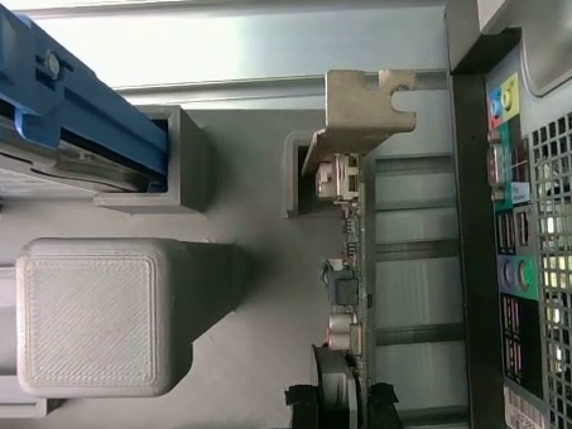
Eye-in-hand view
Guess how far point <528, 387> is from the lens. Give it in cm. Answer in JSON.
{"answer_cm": 18.1}
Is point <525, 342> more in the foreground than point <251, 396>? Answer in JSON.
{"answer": true}
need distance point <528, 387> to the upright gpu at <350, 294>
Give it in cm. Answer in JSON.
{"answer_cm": 8.9}
